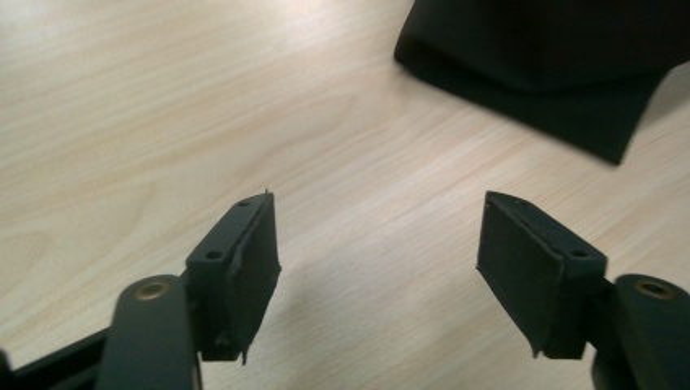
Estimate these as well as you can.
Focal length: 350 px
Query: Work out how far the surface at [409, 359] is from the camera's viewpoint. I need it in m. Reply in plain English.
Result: Close to 0.120 m.
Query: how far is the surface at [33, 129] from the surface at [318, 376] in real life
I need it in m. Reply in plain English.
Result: roughly 0.170 m
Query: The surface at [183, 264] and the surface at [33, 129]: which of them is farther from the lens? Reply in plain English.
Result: I think the surface at [33, 129].
